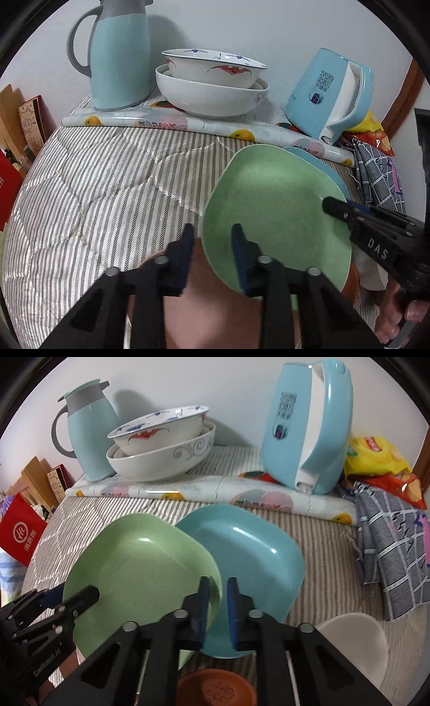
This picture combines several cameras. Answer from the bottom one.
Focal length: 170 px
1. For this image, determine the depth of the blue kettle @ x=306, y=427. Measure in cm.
The blue kettle @ x=306, y=427 sits about 14.5 centimeters away.
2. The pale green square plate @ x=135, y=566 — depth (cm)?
Its depth is about 14.7 centimeters.
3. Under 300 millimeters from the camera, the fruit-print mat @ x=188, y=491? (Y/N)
Y
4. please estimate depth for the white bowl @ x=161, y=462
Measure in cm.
Its depth is about 19.1 centimeters.
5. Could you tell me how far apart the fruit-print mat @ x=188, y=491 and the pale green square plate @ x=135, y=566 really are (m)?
I get 0.123 meters.
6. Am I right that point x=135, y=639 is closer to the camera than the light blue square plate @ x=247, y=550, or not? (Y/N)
Y
